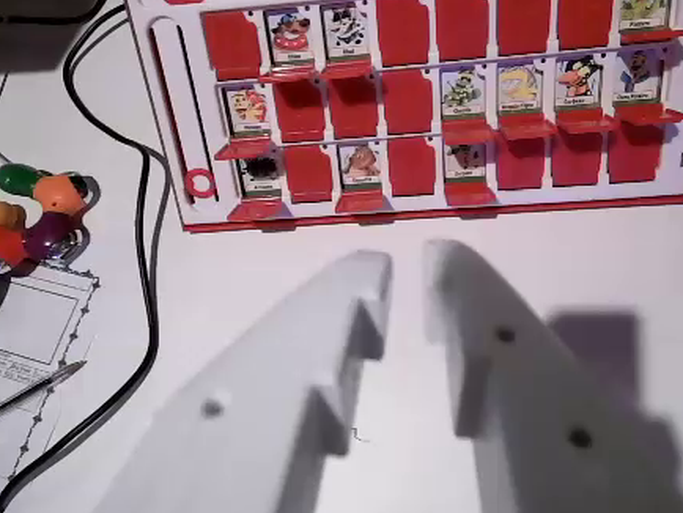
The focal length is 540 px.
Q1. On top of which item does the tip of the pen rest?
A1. The printed paper

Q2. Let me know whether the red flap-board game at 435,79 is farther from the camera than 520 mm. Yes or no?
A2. No.

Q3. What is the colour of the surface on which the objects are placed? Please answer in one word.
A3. White

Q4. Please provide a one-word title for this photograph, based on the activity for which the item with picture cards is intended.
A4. Game

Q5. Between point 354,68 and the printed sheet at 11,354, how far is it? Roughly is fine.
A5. Close to 274 mm.

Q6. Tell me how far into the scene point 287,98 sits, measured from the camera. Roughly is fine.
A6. That's 305 mm.

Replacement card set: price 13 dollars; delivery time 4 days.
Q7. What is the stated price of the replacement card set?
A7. 13 dollars

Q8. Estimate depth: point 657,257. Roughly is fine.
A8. Depth: 311 mm.

